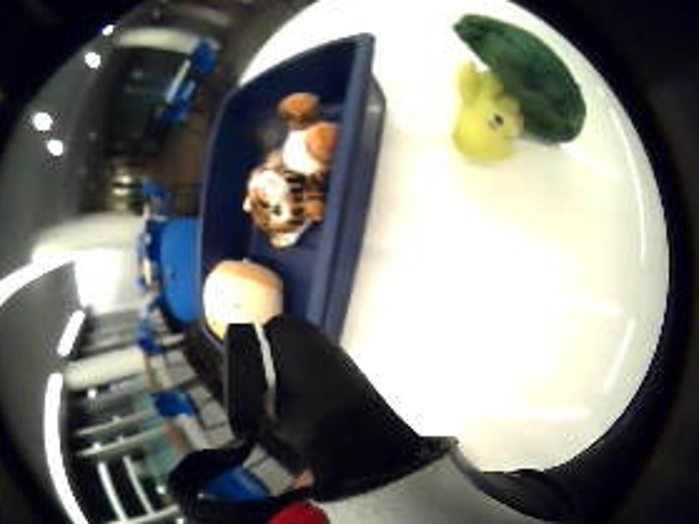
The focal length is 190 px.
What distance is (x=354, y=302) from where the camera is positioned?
0.251m

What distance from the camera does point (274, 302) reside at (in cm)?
24.5

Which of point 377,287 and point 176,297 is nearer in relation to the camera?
point 377,287

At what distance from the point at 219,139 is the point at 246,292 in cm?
23.1

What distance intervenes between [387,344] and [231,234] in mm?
279

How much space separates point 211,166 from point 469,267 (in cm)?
35.4

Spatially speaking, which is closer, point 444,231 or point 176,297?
point 444,231

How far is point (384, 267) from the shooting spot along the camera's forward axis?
0.232 meters

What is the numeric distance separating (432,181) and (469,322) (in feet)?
0.507

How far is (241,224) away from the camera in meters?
0.278

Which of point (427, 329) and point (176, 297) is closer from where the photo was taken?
point (427, 329)

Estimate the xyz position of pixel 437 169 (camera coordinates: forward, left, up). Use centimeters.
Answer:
(19.4, -9.8, 9.7)

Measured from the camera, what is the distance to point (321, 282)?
0.159 meters

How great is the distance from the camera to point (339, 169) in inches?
5.66

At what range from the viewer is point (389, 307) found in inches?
9.22

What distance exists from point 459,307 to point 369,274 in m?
0.109

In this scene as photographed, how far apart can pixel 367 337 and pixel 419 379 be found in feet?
0.292

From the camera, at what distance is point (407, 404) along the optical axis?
232 millimetres

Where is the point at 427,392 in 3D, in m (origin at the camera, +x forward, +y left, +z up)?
(0.221, -0.109, -0.164)

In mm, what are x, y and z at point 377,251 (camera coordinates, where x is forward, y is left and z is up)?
(234, -33, 12)

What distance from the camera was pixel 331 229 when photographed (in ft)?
0.498
